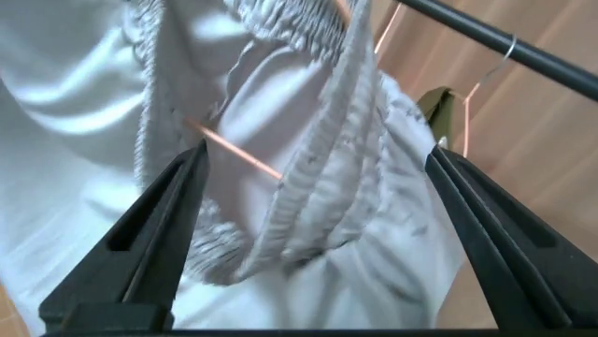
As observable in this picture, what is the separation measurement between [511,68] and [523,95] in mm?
52

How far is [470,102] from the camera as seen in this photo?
22.74 inches

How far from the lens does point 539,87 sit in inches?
19.99

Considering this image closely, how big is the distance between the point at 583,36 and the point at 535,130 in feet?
0.503

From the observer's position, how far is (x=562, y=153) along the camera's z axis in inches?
20.75

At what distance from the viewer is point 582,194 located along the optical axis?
1.752ft

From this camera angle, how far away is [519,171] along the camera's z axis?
576mm

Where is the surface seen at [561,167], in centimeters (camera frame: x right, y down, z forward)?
(47.1, 0.0, 53.6)

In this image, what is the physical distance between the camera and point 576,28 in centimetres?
45.5

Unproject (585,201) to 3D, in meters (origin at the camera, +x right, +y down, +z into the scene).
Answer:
(0.515, 0.062, 0.537)

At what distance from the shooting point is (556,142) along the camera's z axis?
1.724 feet

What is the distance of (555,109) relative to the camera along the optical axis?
50.8 centimetres

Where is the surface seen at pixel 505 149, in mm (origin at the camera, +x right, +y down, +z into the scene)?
(397, -34, 575)

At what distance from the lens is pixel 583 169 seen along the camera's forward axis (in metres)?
0.520
